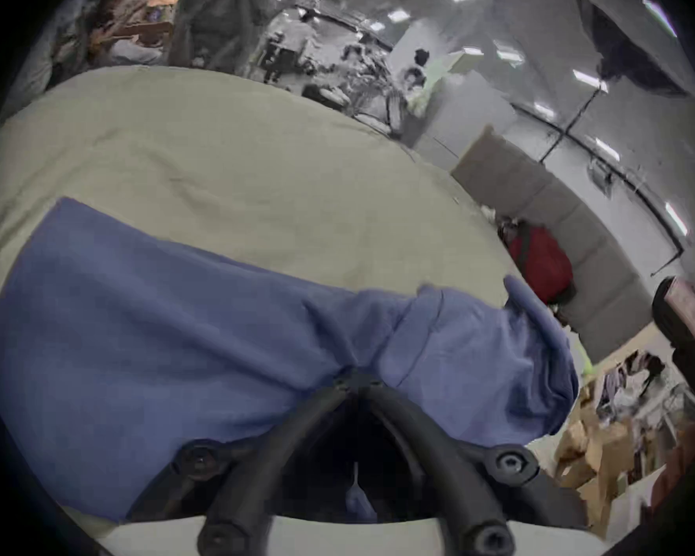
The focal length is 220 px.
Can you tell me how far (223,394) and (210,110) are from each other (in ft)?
1.37

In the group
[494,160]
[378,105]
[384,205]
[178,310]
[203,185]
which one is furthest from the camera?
[378,105]

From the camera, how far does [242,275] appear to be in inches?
4.57

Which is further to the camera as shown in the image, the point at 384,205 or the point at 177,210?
the point at 384,205

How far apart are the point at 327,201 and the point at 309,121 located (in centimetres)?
34.8

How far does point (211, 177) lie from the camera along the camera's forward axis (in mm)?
168

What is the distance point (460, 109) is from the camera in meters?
2.14

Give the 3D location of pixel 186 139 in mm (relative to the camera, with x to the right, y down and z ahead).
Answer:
(-191, -159, 184)

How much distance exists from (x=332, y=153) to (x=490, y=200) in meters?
0.81

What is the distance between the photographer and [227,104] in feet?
1.00

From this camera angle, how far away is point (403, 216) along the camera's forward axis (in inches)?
12.19

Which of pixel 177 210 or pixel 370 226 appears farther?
pixel 370 226

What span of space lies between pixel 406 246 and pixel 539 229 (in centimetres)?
64.1

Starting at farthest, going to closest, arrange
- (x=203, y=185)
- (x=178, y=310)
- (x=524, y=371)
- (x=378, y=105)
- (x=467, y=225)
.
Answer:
(x=378, y=105), (x=467, y=225), (x=203, y=185), (x=524, y=371), (x=178, y=310)

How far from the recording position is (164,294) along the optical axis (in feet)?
0.31

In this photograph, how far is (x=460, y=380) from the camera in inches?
5.08

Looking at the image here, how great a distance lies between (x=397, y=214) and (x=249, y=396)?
11.22 inches

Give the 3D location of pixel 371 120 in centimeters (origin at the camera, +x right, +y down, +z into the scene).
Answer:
(28.9, -200.6, 238.1)

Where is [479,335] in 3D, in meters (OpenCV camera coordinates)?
(0.100, 0.044, 0.148)

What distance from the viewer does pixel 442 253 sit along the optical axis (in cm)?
30.1

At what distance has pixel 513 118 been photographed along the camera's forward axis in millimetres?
2052

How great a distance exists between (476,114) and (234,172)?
11.232 ft

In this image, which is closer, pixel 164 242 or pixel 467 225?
pixel 164 242
